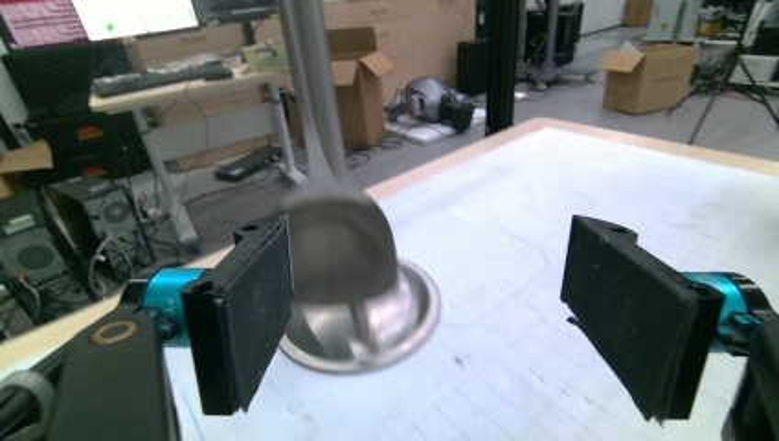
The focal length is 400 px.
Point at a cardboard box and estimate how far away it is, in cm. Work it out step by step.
Position in the image: (647, 76)
Edges: (647, 113), (650, 45)
Span in the image = sqrt((650 - 647)^2 + (113 - 45)^2) = 68 px
Actual span ≈ 41.2 cm
Depth = focal length * actual span / span in the image = 400 * 41.2 / 68 = 242.4 cm
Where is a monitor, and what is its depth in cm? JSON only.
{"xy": [129, 17], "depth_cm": 139.5}
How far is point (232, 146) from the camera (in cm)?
242.2
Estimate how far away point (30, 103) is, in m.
2.169
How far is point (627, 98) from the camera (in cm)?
257.4
